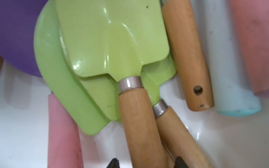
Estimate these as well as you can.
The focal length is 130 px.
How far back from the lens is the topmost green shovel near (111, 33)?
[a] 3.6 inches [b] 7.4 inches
a
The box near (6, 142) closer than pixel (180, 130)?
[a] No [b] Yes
a
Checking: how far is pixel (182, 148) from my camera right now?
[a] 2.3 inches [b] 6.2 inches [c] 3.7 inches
c
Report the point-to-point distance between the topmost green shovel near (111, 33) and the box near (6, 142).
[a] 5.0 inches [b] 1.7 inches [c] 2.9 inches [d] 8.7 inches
a
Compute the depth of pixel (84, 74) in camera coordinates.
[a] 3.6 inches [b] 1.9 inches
a
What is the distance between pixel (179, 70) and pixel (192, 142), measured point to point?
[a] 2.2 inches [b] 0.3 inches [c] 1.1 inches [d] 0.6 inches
a
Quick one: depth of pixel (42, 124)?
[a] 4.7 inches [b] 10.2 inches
a
